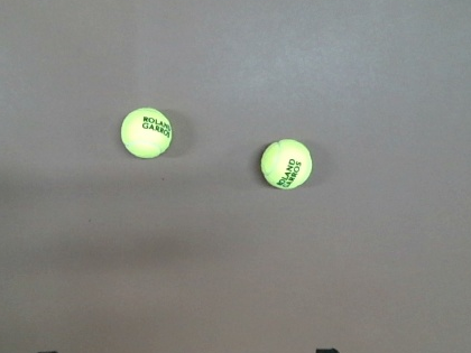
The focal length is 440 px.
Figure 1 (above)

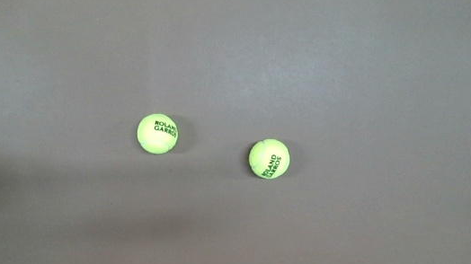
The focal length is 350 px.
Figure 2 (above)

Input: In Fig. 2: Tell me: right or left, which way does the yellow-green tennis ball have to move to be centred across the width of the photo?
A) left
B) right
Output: B
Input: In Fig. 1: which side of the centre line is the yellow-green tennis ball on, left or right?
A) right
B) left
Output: B
